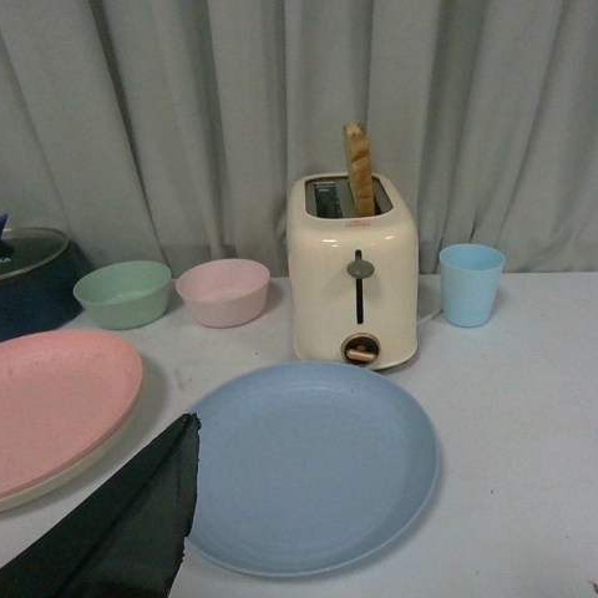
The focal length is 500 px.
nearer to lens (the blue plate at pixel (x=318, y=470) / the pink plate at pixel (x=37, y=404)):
the blue plate
